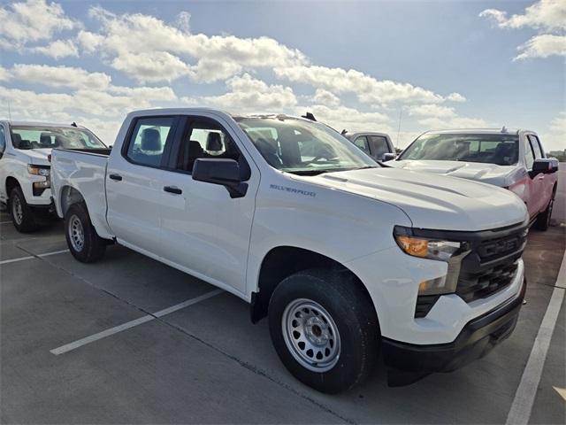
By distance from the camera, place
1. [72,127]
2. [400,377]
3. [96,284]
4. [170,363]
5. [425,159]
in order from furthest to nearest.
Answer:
[72,127] > [425,159] > [96,284] > [170,363] > [400,377]

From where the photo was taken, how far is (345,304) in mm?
2490

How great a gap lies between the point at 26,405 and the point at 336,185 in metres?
2.51

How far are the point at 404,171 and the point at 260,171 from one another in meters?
1.39

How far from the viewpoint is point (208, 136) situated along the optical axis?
12.4ft

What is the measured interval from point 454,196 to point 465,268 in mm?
550

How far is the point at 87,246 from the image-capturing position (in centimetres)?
518

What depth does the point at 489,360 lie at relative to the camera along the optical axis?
3314mm

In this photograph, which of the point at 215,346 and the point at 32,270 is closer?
the point at 215,346

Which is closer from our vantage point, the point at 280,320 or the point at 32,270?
the point at 280,320

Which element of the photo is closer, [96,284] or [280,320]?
[280,320]

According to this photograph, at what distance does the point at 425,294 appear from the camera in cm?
230

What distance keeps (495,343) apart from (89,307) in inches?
145

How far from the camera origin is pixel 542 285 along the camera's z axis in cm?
521

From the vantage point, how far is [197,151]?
3.86m

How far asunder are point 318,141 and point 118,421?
277 centimetres

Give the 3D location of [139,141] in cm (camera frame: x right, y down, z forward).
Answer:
(-159, -79, 442)

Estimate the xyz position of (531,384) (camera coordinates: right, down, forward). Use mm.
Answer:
(1884, 1301, 3018)

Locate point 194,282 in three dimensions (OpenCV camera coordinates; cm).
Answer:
(-108, 84, 484)

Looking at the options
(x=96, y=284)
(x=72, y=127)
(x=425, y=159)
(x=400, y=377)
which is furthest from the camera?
(x=72, y=127)

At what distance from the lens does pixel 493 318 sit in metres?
2.52

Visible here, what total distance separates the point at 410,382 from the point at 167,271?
3.56 meters

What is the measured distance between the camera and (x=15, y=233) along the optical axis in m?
6.99
